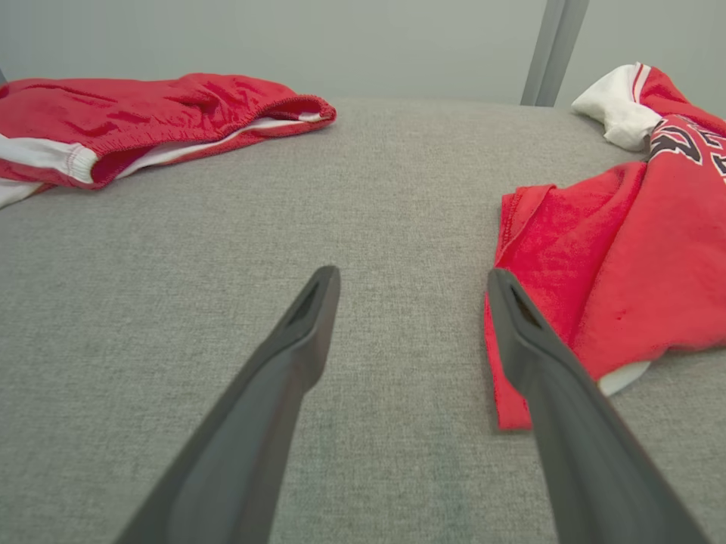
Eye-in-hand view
1. Calculate the distance from the spot at pixel (398, 314) to the spot at pixel (506, 23).
A) 1.336 m
B) 2.771 m
C) 5.745 m
D) 0.644 m
D
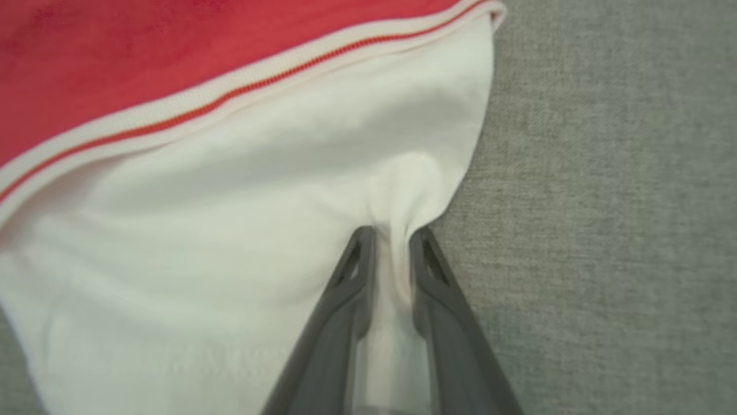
2. Calculate the distance from the spot at pixel (365, 71) to the spot at pixel (719, 158).
A) 0.051 m
B) 0.100 m
B
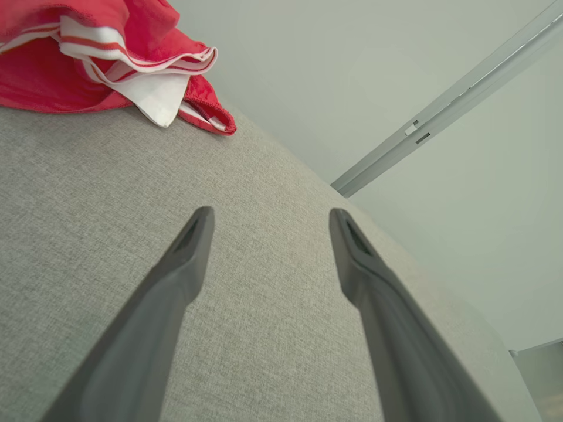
3. Calculate the distance from the spot at pixel (212, 407) to the spot at pixel (559, 156).
A) 0.916 m
B) 0.459 m
A
